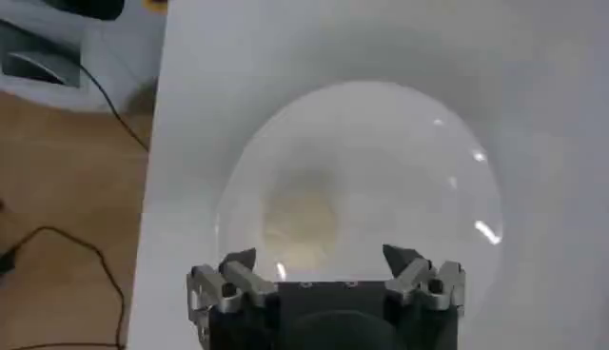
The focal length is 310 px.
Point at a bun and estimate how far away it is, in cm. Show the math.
Location: (300, 221)
Edge pixels: (300, 190), (300, 268)
Apparent size = 268 − 190 = 78 px
Physical size ≈ 8.3 cm
Depth = focal length × physical size / apparent size = 310 × 8.3 / 78 = 33.0 cm
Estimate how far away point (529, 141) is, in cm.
36.4
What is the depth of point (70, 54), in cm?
73.4
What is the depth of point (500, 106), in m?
0.355
